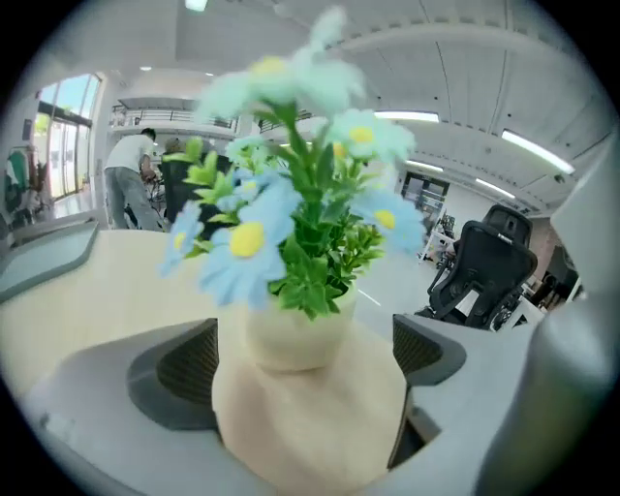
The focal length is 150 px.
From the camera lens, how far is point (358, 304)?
124.3 centimetres

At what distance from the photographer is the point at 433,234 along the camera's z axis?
2426mm
